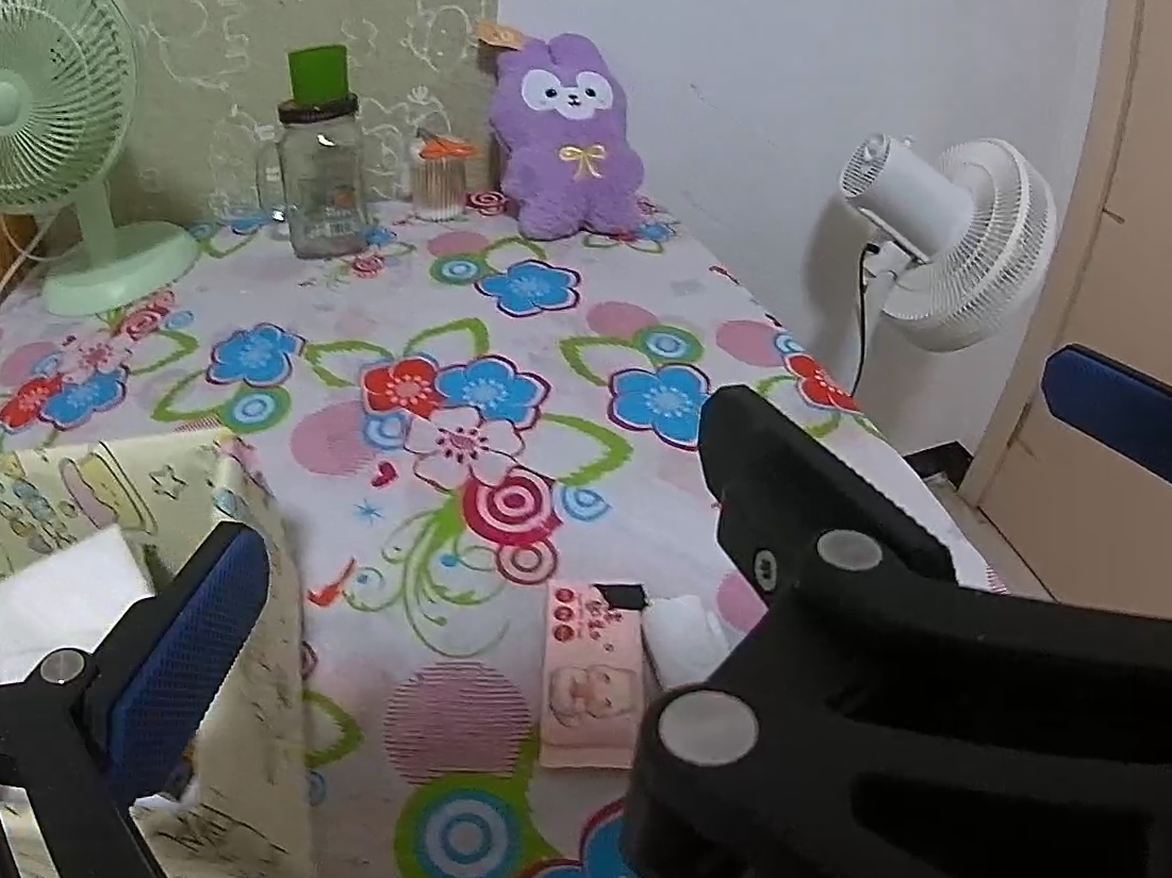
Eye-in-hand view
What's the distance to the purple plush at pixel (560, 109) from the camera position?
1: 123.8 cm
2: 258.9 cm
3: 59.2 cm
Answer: 3
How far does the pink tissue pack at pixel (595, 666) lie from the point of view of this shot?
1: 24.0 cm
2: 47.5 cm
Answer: 1
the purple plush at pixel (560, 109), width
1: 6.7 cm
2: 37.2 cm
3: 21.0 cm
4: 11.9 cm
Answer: 4
